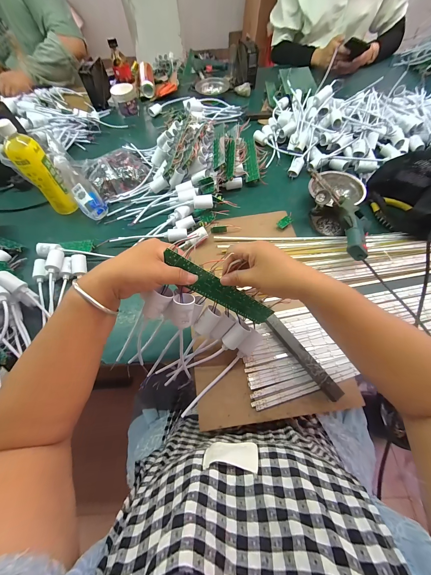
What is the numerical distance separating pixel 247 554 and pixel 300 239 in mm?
496

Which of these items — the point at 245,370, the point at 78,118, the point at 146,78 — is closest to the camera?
the point at 245,370

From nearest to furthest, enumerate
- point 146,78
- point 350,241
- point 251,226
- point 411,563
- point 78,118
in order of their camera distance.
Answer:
point 411,563, point 350,241, point 251,226, point 78,118, point 146,78

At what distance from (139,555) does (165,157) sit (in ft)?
2.340

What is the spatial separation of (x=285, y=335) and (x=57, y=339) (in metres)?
0.329

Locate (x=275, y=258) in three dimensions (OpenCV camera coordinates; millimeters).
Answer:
(72, -35, 263)

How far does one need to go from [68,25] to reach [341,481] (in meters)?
1.434

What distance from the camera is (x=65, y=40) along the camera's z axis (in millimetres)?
806

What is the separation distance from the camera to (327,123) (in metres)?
0.623

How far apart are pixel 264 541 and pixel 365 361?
0.201m

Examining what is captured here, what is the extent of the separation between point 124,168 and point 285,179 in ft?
1.461

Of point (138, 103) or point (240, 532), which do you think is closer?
point (240, 532)

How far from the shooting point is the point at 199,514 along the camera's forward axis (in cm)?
18.2

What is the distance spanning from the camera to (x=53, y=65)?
2.666ft

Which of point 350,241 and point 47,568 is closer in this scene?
point 47,568

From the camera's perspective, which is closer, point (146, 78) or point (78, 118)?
point (78, 118)

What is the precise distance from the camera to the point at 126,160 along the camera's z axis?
0.612 metres

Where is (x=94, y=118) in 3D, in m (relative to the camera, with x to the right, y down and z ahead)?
(-0.435, -0.608, 0.784)

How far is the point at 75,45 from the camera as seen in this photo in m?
0.834

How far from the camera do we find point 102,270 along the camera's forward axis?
235mm

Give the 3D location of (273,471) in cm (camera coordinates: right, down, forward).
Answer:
(5.7, 18.3, 21.7)

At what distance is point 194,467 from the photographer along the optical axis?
0.225 m

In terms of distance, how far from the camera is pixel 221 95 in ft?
2.762
